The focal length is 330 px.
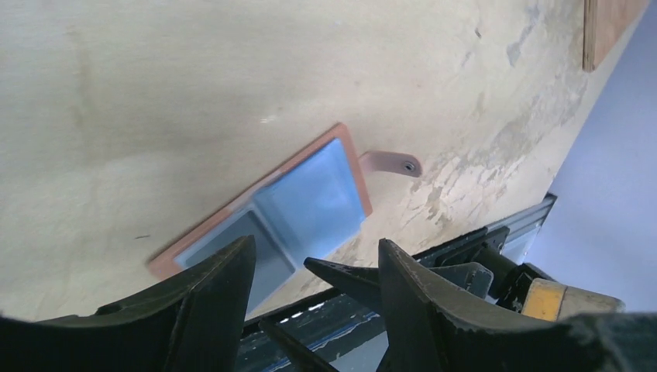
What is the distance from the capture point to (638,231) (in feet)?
1.897

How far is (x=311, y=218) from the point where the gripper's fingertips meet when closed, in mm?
111

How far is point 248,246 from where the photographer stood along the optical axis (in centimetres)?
13.1

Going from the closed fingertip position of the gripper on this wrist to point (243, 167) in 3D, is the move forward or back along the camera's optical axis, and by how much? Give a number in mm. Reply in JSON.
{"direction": "forward", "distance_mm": 62}

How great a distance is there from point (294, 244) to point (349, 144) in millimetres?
89

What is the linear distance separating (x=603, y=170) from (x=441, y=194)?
1.400 feet

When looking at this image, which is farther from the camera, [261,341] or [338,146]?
[261,341]

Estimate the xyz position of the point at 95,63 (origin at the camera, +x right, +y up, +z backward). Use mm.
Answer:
(-102, 54, -141)

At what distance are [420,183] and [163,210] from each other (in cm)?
24.5

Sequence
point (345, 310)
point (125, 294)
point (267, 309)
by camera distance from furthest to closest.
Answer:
point (345, 310) > point (267, 309) > point (125, 294)

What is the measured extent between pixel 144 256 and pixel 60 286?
0.041m

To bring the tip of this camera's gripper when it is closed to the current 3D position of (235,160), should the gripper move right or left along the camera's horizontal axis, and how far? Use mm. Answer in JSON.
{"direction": "left", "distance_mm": 52}

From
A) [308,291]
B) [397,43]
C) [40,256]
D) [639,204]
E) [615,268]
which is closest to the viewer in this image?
[40,256]

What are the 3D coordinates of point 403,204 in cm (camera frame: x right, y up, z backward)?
(7.2, -1.6, -34.6)

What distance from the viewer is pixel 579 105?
532 millimetres

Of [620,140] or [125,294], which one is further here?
[620,140]

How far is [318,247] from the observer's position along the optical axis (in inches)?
11.06

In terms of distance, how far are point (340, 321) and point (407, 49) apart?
0.287m

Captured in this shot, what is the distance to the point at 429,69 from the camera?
10.70 inches

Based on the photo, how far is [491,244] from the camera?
1.784ft

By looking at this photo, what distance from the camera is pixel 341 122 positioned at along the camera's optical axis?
24.2cm

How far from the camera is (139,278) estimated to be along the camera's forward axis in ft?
0.663

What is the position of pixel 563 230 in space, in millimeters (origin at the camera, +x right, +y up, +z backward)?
(471, -85, -675)

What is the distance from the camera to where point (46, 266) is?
0.167 meters

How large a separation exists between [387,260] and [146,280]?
16.3 centimetres

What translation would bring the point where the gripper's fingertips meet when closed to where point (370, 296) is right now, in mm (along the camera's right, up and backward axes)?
(31, -42, -57)
